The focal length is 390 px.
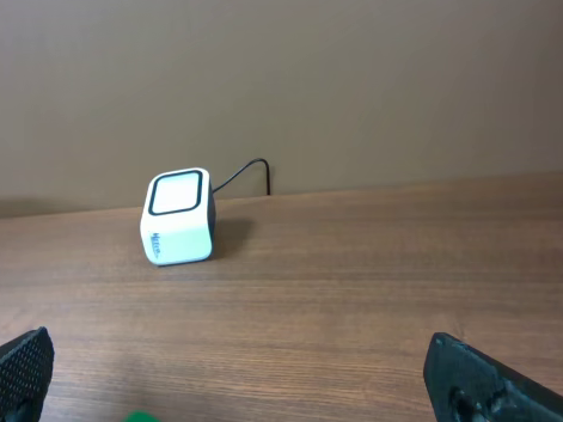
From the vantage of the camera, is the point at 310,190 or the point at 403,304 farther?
the point at 310,190

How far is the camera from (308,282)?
16.75 inches

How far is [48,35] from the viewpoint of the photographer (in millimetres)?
563

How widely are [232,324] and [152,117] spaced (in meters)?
0.384

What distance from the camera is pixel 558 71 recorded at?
521 mm

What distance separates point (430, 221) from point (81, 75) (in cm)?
56.2

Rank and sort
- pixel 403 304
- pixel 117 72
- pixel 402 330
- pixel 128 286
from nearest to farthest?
pixel 402 330 → pixel 403 304 → pixel 128 286 → pixel 117 72

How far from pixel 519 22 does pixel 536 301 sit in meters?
0.344

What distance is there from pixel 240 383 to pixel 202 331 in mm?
77

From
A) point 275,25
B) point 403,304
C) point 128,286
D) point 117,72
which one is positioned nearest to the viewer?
point 403,304

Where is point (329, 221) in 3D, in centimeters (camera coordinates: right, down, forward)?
(6.3, 1.5, 54.0)

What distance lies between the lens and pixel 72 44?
0.566 metres

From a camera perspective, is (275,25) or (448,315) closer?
(448,315)

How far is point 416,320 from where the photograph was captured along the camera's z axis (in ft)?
1.173

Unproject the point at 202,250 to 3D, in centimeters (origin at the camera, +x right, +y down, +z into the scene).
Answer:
(-10.0, 5.0, 48.3)

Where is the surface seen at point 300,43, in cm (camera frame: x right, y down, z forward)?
(2.5, -22.9, 53.3)

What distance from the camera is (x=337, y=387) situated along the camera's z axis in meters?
0.304

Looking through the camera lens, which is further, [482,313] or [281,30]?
[281,30]

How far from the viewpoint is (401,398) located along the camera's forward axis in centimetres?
29.1

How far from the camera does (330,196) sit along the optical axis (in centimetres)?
61.1

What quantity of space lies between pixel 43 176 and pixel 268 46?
1.598ft

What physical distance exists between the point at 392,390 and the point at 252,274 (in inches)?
7.95

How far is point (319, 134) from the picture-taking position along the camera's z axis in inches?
23.28
